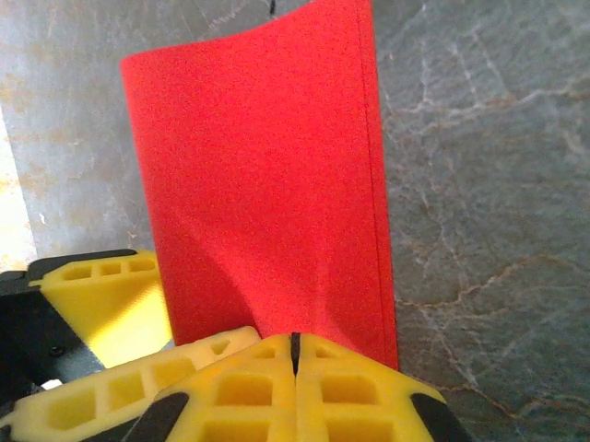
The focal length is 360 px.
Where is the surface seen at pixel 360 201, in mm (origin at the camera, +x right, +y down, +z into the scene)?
(15, -4, 86)

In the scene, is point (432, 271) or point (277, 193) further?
point (277, 193)

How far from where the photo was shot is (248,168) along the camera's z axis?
0.354 feet

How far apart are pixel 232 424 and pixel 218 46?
100 mm

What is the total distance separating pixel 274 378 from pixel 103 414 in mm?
44

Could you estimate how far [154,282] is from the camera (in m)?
0.15

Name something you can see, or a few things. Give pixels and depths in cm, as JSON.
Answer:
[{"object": "paper", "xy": [267, 166], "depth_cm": 10.4}]

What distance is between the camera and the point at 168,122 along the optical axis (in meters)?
0.12

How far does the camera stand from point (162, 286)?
13.5 centimetres

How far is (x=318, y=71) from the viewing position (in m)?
0.09

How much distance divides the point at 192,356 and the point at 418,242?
0.07 meters

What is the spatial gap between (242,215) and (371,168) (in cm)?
4.6

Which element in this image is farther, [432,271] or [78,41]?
[78,41]

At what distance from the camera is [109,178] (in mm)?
222

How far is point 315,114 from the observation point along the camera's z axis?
0.09m

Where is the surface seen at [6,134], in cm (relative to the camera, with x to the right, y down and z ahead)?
(-43.9, -12.5, 53.7)

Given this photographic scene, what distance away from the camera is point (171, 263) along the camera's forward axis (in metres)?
0.13

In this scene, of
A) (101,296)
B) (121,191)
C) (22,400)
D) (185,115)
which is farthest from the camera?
(121,191)
